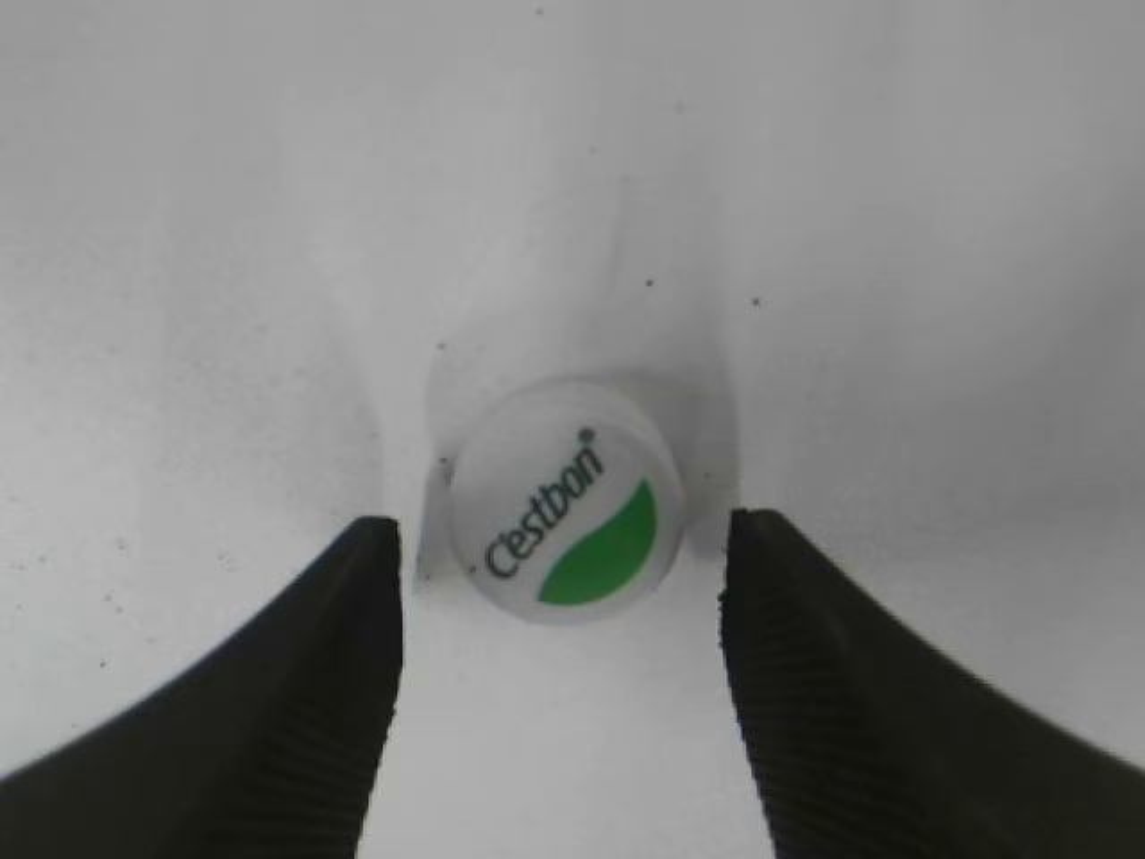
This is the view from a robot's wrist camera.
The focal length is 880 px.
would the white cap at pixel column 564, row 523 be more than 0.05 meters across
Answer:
No
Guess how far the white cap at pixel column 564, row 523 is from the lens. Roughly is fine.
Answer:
11 centimeters, roughly.
